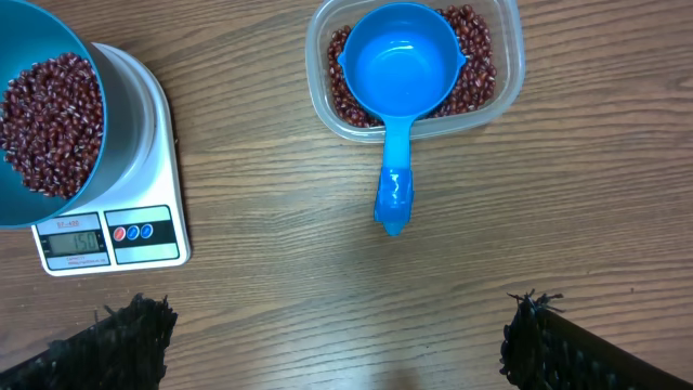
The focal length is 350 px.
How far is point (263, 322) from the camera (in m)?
0.356
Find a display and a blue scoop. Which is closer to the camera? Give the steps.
Display: pixel (78, 243), depth ≈ 34.6 cm
Blue scoop: pixel (403, 60), depth ≈ 29.9 cm
Depths: 29.9 < 34.6
Closer to the camera: blue scoop
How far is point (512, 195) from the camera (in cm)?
33.1
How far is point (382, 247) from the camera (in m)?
0.343
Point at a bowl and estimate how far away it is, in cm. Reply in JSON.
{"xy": [509, 86], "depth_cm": 26.2}
